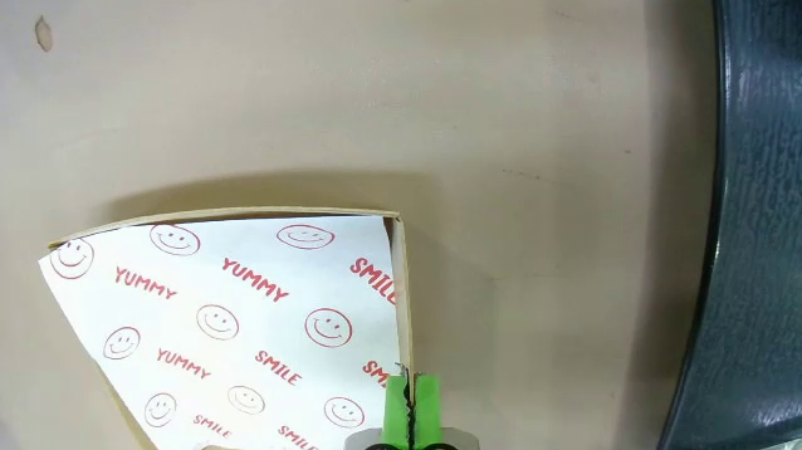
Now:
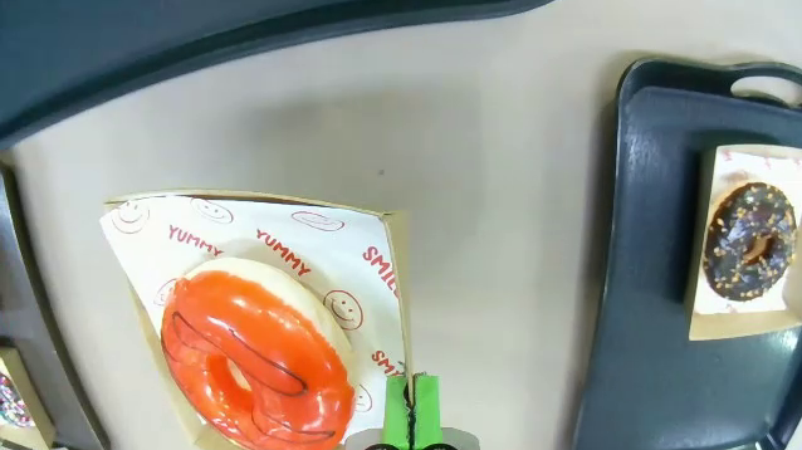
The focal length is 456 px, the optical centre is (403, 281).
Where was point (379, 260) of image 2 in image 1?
moved
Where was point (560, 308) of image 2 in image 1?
[610, 12]
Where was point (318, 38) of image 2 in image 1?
out of view
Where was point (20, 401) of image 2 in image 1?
out of view
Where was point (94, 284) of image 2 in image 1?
out of view
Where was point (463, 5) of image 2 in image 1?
out of view
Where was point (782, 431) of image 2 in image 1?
out of view
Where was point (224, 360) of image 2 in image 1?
out of view
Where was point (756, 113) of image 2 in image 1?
out of view
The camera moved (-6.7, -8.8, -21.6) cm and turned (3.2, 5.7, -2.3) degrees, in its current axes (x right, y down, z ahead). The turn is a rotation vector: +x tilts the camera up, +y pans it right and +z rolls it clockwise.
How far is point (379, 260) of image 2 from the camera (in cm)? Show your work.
Same point in image 1: it moved, so can't triangulate
Depth by eye ≈ 13.6 cm
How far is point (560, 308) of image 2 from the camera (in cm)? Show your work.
Same point in image 1: (610, 12)
Lens distortion: too large to triangulate
Depth by eye ≈ 32.9 cm
